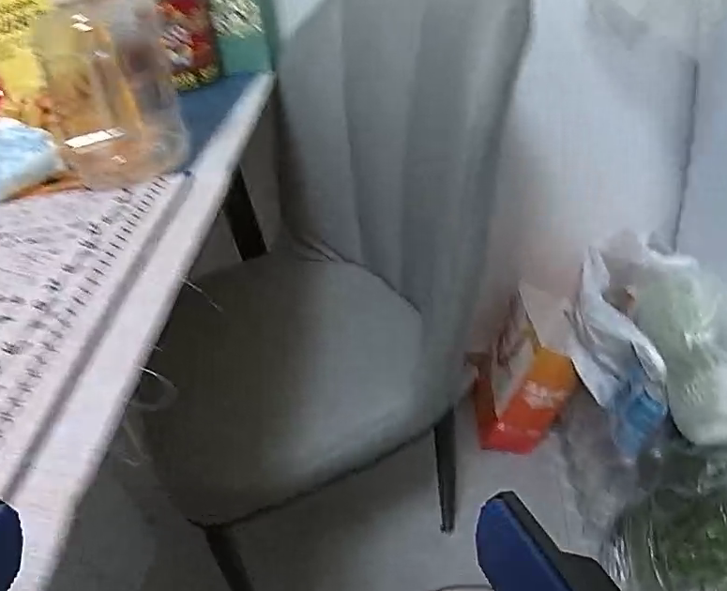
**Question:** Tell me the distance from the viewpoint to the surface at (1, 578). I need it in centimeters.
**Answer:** 8.3 cm

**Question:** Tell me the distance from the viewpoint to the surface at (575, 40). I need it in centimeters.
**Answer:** 85.5 cm

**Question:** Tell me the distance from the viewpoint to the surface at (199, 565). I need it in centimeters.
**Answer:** 94.2 cm

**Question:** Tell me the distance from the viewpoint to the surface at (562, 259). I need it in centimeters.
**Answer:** 109.3 cm

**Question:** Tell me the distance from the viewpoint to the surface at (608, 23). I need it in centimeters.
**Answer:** 83.2 cm

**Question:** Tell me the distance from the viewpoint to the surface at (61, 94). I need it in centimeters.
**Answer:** 44.7 cm

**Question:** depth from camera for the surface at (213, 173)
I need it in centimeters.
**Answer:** 50.1 cm

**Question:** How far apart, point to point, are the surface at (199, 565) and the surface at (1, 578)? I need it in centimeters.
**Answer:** 99.1 cm

